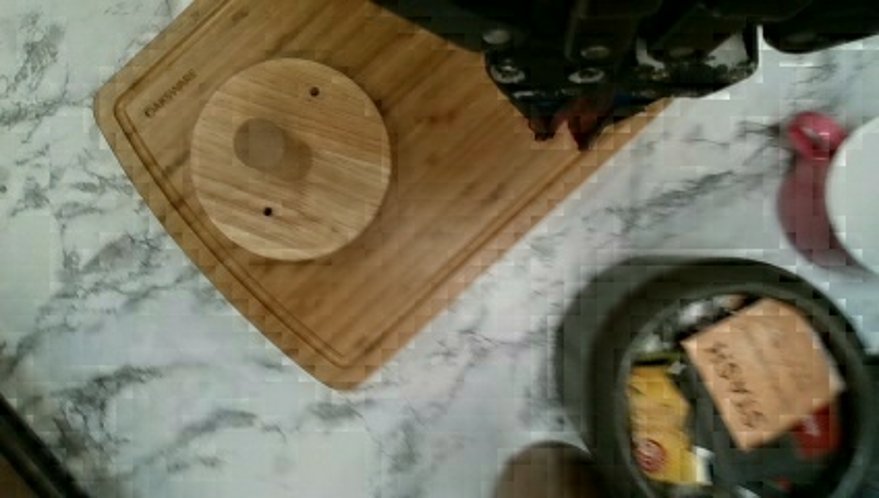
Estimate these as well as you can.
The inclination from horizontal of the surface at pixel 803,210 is 82 degrees.
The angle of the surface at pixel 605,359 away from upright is 41 degrees.
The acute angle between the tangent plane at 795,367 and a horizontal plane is 8 degrees.
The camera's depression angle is 87 degrees.
